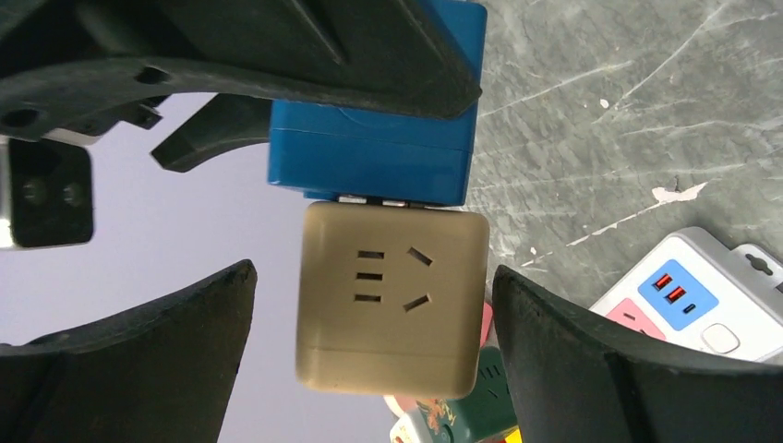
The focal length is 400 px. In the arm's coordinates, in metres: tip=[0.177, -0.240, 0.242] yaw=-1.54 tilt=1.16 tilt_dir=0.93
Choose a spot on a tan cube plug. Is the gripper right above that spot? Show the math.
Tan cube plug: at (392, 277)
Going straight down, the gripper lands at: (691, 207)
Error right in the image ≈ 0.030 m (measured parallel to the ground, though from here the point appears left of the landing spot)
Error up in the image ≈ 0.011 m (measured parallel to the ground, though from here the point appears below the landing spot)
Image right, in the arm's axes = (cos(yaw), sin(yaw)) = (cos(-1.54), sin(-1.54)) = (0.031, -1.000)
Image up, in the arm's axes = (-sin(yaw), cos(yaw)) = (1.000, 0.031)
Move = error right × image right + error up × image up = 0.030 × (0.031, -1.000) + 0.011 × (1.000, 0.031) = (0.012, -0.030) m
Target = tip + move = (0.177, -0.240) + (0.012, -0.030) = (0.189, -0.270) m
Distance to move = √(0.012² + (-0.030)²) = 0.032 m
Lined up (within 0.02 m)? 0.032 ≥ 0.02, so no
